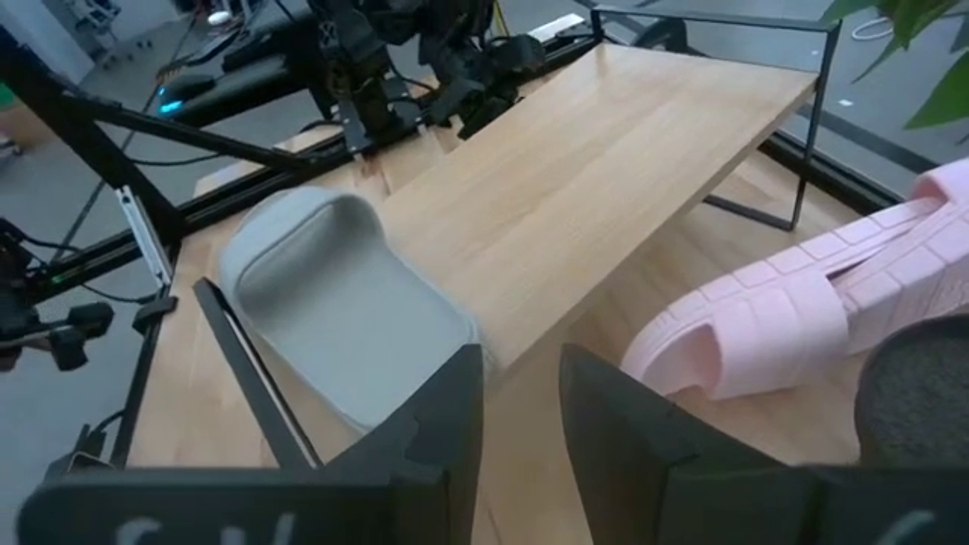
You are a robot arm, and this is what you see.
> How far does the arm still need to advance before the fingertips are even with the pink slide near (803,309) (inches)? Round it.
~6 in.
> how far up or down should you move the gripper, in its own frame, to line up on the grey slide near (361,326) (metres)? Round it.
Down: 0.06 m.
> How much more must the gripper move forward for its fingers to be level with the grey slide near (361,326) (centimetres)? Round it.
~13 cm.
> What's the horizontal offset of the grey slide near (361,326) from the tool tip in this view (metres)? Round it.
Left: 0.07 m.
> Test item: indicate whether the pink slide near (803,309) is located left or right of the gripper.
Right.
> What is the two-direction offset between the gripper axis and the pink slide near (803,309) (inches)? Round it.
Right: 7 in, down: 2 in.
